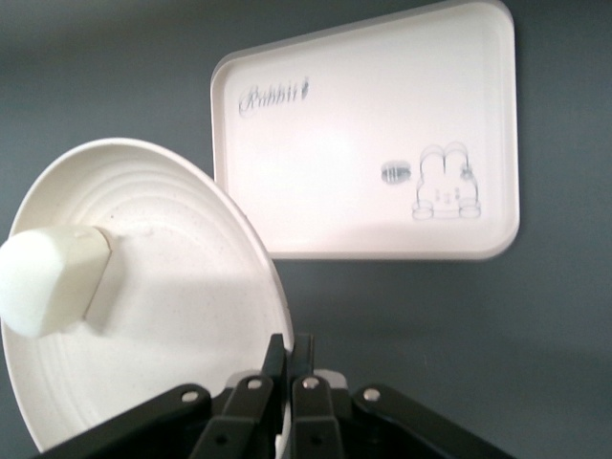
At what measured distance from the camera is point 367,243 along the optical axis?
36.2 cm

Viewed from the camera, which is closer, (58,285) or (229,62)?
(58,285)

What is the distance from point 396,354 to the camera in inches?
14.13

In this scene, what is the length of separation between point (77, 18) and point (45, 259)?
0.47 m

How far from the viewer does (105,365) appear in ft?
0.69

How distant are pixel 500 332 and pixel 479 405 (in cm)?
7.2

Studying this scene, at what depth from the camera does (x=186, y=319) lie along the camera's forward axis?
0.19 metres

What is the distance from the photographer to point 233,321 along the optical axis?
18.5cm

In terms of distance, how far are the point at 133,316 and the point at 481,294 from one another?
28.1cm

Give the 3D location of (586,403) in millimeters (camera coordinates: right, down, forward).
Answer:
(230, 142, 304)

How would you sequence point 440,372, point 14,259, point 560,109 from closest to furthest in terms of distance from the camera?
point 14,259
point 560,109
point 440,372

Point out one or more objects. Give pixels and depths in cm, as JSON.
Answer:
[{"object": "plate", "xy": [172, 315], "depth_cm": 19.7}, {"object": "bun", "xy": [47, 276], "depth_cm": 17.6}, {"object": "tray", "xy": [373, 143], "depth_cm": 35.5}]

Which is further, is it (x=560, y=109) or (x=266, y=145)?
(x=266, y=145)

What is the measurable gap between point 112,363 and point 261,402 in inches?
5.55

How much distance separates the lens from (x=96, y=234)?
0.20 metres

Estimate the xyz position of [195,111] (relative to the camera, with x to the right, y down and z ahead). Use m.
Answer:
(-0.132, -0.140, 0.431)

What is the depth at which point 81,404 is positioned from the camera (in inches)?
8.42

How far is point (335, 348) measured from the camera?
382 mm
